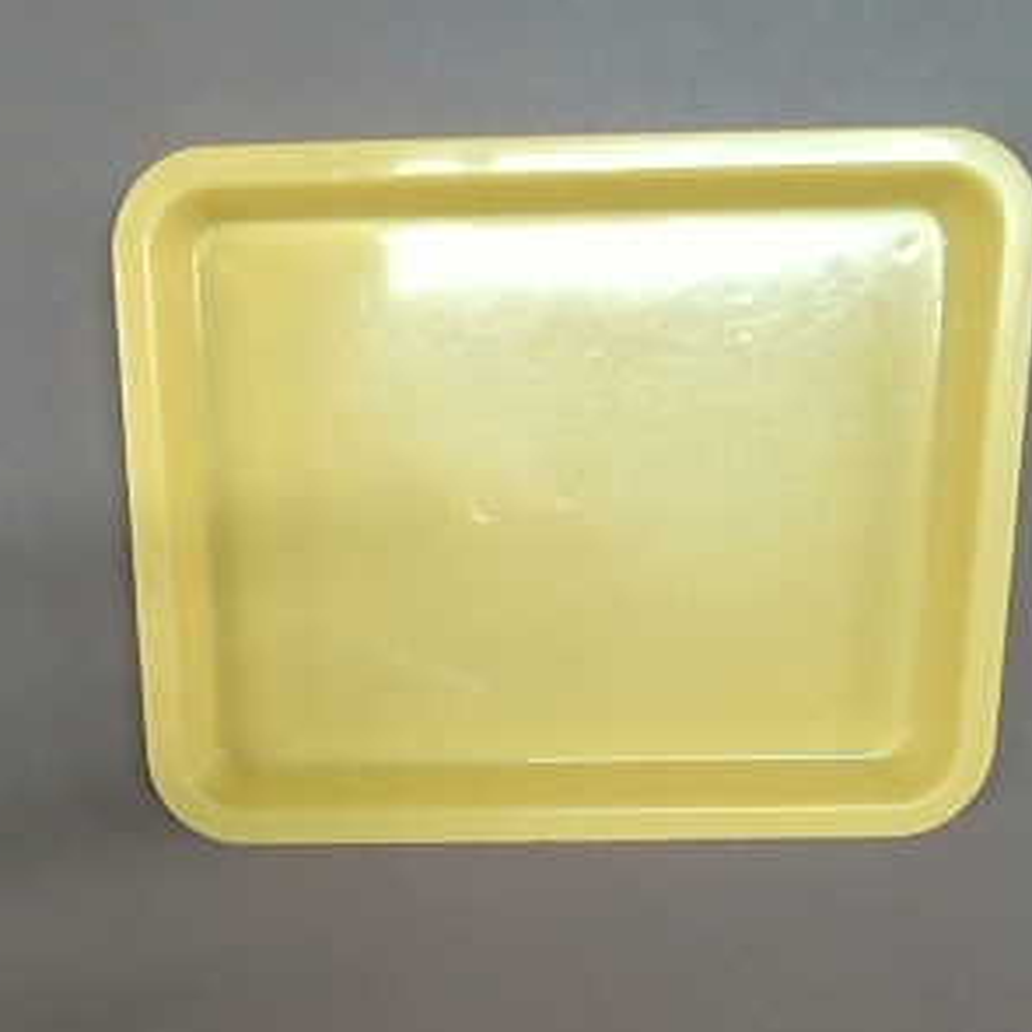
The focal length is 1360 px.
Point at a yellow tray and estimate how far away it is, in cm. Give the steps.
Pixel: (578, 467)
Edges: (131, 495), (1016, 480)
Size in pixels = √((1016 − 131)² + (495 − 480)²) = 885 px
Real size ≈ 33.1 cm
Distance from the camera = focal length × real size ÷ size in pixels = 1360 × 33.1 ÷ 885 = 50.9 cm
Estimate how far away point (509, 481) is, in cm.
53.2
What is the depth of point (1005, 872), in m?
0.562
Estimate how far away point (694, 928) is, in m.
0.573
